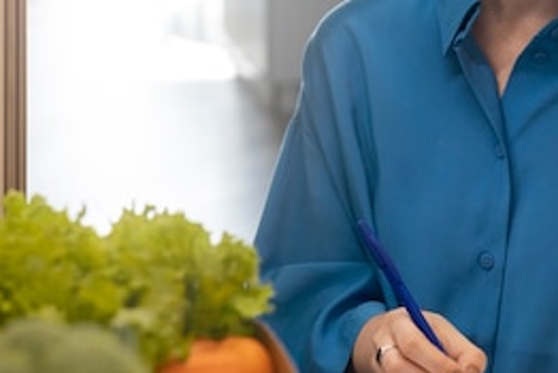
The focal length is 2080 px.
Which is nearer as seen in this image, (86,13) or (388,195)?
(388,195)

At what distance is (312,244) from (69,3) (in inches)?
331

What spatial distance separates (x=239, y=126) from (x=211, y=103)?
0.49 m

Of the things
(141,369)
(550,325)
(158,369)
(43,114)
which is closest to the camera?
(141,369)

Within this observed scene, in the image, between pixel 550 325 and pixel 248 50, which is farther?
pixel 248 50

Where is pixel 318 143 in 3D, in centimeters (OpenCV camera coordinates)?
(4, -4, 191)

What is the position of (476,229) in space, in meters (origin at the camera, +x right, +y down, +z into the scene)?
(0.18, 0.04, 1.86)

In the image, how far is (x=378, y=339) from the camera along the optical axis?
1.76m

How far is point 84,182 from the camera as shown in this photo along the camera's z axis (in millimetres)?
6483

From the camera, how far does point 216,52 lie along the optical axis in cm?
908

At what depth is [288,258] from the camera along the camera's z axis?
1.92 m

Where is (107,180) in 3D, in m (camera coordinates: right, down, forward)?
(-0.54, -0.02, 6.51)

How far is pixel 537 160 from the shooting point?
1.88 meters

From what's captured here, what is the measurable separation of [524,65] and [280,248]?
0.28 m

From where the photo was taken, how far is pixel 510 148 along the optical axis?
1886 mm

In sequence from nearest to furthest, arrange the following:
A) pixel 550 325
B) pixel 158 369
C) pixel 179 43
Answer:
pixel 158 369 < pixel 550 325 < pixel 179 43

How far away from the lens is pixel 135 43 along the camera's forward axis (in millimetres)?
9117

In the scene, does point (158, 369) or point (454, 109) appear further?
point (454, 109)

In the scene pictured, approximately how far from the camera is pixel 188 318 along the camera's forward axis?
1.23 meters

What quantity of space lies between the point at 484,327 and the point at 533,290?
0.06 meters

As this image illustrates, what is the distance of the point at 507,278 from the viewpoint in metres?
1.86

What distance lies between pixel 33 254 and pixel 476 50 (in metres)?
0.79

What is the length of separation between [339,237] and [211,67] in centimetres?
687
